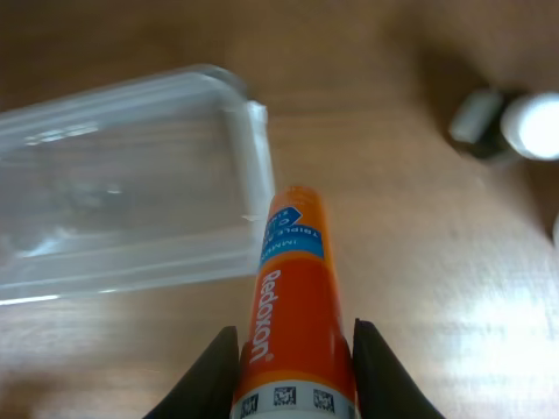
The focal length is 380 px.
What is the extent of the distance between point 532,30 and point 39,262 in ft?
1.61

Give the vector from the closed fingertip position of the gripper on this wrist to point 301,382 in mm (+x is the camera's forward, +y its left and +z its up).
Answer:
(-24, -4, 2)

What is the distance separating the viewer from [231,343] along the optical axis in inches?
3.30

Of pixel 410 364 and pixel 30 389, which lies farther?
pixel 30 389

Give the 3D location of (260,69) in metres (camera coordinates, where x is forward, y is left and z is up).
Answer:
(0.314, 0.016, 0.117)

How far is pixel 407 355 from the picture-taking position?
1.161 feet

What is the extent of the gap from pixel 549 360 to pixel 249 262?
0.28 meters

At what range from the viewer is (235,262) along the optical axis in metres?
0.36

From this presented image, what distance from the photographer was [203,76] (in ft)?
1.06

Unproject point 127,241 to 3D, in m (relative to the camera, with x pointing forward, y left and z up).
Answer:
(0.369, 0.149, -0.031)

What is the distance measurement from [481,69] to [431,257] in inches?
6.21

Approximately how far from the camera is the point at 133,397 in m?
0.41

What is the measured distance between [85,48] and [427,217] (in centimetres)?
33.4

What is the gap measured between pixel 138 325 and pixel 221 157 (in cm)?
19.9

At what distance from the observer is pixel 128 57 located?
329 mm

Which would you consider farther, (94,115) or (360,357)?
(94,115)

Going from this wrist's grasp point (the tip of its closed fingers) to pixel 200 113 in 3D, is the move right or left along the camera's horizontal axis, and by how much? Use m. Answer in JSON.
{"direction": "left", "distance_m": 0.069}

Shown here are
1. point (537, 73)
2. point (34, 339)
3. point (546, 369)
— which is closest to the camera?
point (537, 73)

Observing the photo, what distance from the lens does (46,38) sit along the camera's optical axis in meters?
0.34

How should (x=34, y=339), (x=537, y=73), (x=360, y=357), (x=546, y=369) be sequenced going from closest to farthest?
1. (x=360, y=357)
2. (x=537, y=73)
3. (x=546, y=369)
4. (x=34, y=339)

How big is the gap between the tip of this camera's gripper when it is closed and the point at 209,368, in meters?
0.03

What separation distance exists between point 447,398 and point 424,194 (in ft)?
0.66

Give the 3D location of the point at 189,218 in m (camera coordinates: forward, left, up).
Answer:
(0.354, 0.084, -0.008)

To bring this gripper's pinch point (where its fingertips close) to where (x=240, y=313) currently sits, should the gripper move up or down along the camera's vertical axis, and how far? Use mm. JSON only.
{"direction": "down", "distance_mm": 67}

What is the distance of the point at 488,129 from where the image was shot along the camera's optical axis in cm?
24.2

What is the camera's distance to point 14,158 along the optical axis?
1.206ft
